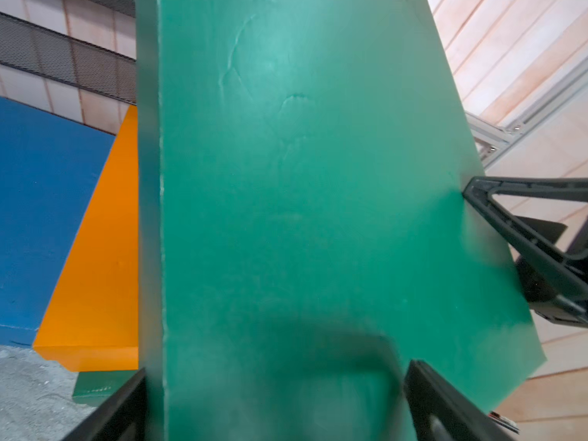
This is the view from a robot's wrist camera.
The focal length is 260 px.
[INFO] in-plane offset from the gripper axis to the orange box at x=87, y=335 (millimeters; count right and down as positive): (-167, 89)
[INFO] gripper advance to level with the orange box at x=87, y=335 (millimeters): 96
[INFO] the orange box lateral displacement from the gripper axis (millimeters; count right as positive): -167
